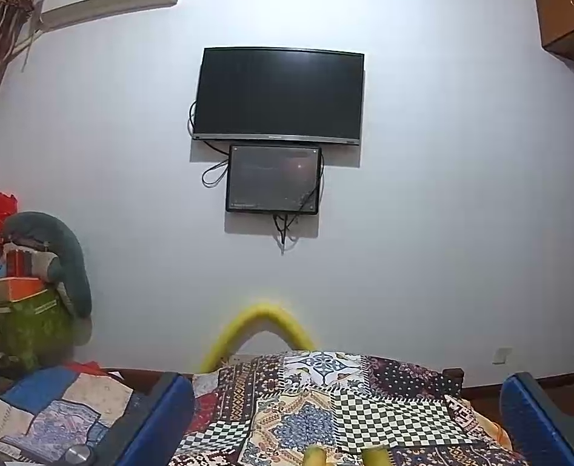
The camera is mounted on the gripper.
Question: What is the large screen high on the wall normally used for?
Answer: It is normally used for watching shows and videos.

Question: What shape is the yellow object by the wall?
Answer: A curved arch

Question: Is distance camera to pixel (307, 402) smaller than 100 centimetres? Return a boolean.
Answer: true

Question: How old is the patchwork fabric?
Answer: Can't tell from the photo

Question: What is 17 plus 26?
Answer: 43

